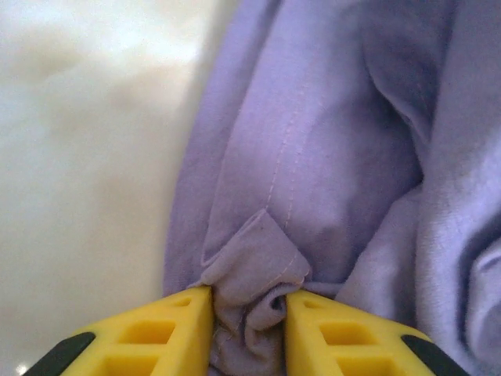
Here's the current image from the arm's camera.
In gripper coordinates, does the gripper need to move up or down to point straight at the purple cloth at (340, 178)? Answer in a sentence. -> To aim directly at the purple cloth at (340, 178), the end effector must shift, in its own frame, up.
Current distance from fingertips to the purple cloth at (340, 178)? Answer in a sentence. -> The separation between the fingertips and the purple cloth at (340, 178) measures 4.9cm.
